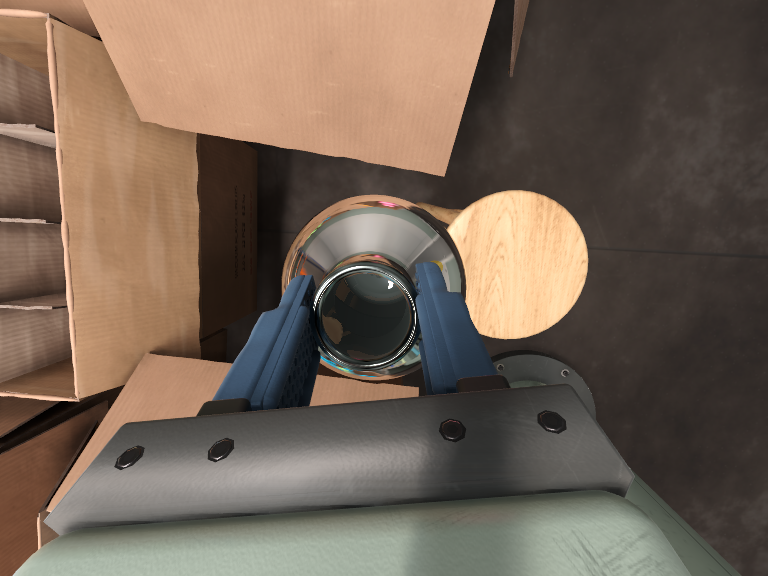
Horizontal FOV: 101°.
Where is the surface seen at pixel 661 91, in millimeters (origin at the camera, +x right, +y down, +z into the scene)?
(844, -598, 972)

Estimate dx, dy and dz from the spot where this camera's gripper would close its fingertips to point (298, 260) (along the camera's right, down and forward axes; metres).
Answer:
(-0.039, -0.018, 0.021)

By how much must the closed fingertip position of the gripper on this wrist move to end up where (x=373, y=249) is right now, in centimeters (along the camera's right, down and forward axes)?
(0.2, -2.3, 0.8)

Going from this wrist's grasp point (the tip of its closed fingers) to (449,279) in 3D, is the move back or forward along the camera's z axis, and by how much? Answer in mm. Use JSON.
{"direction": "forward", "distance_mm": 20}

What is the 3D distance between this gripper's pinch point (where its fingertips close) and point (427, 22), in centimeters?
35.9

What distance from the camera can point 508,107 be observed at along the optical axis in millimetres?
991

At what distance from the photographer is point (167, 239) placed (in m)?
0.560

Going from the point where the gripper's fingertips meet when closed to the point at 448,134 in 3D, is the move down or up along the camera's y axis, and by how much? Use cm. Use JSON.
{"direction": "up", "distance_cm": 21.5}

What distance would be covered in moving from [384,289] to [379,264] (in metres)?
0.300

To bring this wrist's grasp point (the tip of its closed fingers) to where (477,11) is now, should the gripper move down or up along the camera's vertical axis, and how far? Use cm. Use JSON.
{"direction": "up", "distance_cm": 29.5}

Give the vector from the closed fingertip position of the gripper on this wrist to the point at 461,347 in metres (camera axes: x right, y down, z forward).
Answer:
(0.030, 0.014, -0.062)

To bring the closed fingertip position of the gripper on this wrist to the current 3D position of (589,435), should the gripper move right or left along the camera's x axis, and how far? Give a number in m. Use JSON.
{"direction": "right", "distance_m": 0.043}

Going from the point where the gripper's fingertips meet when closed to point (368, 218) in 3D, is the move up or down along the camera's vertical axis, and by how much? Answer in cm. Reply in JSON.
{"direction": "up", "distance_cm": 4.0}

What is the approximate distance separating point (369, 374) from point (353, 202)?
98 millimetres

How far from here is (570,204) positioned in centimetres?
102.9

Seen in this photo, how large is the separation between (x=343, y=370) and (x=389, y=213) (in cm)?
9.3

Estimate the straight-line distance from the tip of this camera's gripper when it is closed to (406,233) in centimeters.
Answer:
3.9

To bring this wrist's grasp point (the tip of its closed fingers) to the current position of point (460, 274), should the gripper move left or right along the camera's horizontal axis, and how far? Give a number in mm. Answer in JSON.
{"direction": "right", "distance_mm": 51}

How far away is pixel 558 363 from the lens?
1.061m

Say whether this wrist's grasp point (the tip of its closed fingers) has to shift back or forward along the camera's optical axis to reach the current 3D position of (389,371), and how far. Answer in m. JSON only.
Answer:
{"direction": "forward", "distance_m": 0.030}
